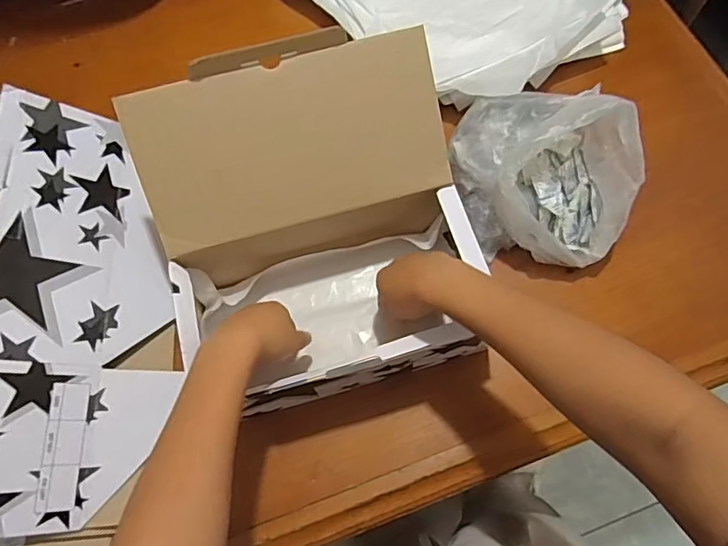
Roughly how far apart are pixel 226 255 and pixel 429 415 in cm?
25.6

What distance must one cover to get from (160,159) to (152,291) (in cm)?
15.6

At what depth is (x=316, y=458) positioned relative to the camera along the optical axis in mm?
530

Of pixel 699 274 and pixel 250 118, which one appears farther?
pixel 699 274

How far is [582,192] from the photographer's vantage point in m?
0.57

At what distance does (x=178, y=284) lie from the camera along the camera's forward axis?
500 mm

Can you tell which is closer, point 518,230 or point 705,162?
point 518,230

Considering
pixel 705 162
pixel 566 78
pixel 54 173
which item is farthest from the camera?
pixel 566 78

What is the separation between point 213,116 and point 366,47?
0.490 feet

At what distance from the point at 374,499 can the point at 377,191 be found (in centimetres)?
29.9

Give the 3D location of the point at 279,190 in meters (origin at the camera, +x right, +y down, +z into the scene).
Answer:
(-0.082, -0.081, 0.526)

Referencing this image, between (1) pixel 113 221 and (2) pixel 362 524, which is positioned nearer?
(2) pixel 362 524

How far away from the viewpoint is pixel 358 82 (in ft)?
1.61

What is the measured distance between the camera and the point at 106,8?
76.0cm

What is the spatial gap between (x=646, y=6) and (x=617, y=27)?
0.07 meters

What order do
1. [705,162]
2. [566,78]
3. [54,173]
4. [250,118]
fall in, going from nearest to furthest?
[250,118]
[54,173]
[705,162]
[566,78]

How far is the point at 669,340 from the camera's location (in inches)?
22.43

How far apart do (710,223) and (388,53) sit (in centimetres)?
41.4

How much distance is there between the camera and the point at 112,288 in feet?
1.80

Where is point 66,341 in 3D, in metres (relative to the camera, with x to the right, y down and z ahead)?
(-0.279, 0.064, 0.507)

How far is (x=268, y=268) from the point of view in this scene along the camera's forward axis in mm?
572

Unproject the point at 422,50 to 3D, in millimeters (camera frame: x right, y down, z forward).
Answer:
(53, -199, 485)

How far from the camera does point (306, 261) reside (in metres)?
0.59
